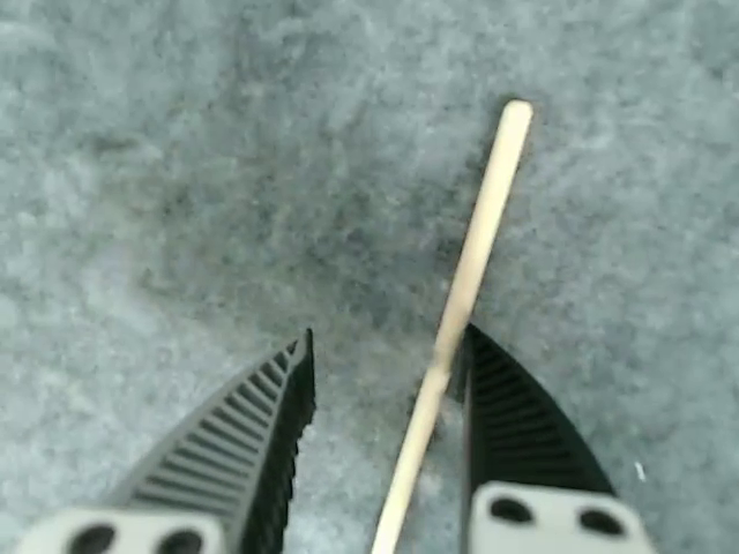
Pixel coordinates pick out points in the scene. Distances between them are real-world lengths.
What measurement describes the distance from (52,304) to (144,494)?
0.077 meters

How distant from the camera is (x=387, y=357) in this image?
128mm

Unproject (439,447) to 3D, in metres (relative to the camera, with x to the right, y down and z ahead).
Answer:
(0.019, 0.043, 0.135)

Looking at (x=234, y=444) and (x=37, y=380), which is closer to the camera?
(x=234, y=444)

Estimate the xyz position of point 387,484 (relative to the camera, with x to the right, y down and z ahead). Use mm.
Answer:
(5, 55, 142)

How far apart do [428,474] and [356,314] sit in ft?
0.162

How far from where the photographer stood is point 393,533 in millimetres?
145

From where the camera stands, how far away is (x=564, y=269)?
116mm

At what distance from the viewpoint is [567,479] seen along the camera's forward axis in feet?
0.268

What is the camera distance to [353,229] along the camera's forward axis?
0.119 metres

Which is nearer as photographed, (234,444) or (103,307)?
(234,444)

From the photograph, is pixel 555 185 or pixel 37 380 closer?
pixel 555 185

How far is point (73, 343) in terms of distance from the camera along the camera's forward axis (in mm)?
139

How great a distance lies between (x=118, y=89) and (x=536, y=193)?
94mm

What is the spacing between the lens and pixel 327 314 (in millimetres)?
127

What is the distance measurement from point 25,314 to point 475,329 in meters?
0.116

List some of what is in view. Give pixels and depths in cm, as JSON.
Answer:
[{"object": "mat", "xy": [173, 173], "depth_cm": 12.0}, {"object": "chopstick", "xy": [478, 231], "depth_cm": 11.5}]

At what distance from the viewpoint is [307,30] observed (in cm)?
10.6
